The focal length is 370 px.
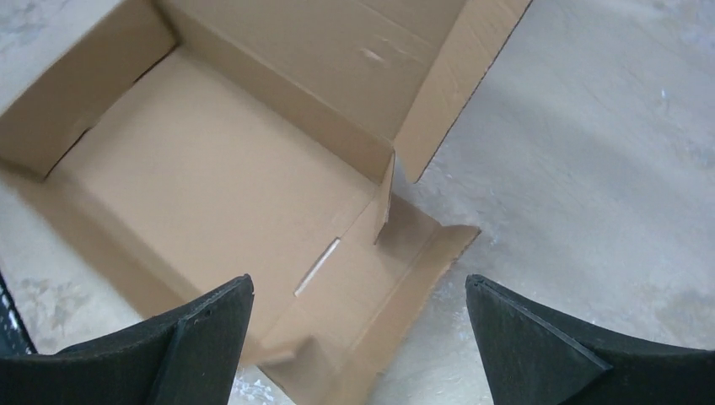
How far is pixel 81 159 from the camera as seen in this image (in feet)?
1.212

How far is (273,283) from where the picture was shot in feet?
1.004

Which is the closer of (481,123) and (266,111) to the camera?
(481,123)

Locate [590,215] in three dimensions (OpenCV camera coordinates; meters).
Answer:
(0.185, 0.008, 0.296)

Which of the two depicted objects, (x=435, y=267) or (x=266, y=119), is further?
(x=266, y=119)

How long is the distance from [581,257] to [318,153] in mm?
240

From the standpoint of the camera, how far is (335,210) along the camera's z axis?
323 mm

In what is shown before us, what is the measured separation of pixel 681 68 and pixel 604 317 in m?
0.248

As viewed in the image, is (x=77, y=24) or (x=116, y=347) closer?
(x=116, y=347)

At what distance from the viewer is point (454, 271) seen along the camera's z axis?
0.294 metres

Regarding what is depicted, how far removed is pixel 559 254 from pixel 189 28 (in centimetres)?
39.0

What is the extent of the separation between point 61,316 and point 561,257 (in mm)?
428

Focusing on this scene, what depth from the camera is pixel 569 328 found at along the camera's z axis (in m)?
0.080

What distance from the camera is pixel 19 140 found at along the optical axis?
13.14 inches

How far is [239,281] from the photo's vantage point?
12.6cm

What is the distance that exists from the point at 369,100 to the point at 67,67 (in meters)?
0.289

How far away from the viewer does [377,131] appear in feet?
0.856

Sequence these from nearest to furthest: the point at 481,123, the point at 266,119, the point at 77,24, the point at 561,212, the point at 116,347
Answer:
the point at 116,347, the point at 561,212, the point at 481,123, the point at 266,119, the point at 77,24

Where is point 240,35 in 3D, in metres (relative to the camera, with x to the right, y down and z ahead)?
(-0.104, -0.143, 0.305)

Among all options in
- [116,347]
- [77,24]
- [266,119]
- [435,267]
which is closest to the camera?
[116,347]

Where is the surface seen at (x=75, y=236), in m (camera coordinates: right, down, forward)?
(-0.255, 0.027, 0.319)

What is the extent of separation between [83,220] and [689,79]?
57.7 cm

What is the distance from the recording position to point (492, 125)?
13.24 inches
